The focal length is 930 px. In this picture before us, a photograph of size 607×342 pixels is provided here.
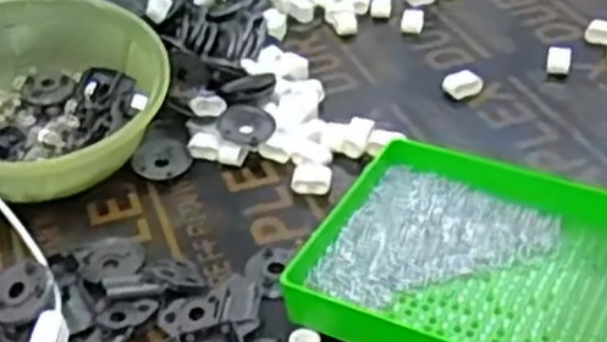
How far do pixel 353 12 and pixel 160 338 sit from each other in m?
0.400

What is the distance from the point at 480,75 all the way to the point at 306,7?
0.602 ft

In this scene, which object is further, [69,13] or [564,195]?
[69,13]

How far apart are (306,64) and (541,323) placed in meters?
0.320

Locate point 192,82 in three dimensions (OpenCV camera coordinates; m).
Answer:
(-0.084, -0.067, 0.707)

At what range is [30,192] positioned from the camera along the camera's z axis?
609mm

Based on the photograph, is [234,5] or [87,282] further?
[234,5]

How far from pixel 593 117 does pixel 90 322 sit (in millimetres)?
385

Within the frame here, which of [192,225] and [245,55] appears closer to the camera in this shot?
[192,225]

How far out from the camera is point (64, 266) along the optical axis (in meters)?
0.558

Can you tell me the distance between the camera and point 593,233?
55.3cm

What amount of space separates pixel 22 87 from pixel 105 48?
0.235ft

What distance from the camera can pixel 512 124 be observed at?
2.279ft

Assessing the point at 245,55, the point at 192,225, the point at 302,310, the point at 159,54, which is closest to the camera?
the point at 302,310

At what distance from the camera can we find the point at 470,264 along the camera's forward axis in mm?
544

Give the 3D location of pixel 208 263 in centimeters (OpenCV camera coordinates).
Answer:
(-5.9, 5.8, 58.1)

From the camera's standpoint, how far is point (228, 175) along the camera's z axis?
0.656 meters

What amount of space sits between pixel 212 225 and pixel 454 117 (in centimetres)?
20.7

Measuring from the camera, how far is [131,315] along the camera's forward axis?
0.528 meters

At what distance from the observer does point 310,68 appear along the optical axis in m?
0.766

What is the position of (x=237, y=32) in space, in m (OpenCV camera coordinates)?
(-0.054, -0.113, 0.764)

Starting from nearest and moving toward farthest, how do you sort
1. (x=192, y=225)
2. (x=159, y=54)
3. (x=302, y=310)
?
(x=302, y=310) < (x=192, y=225) < (x=159, y=54)

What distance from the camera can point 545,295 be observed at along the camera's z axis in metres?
0.527
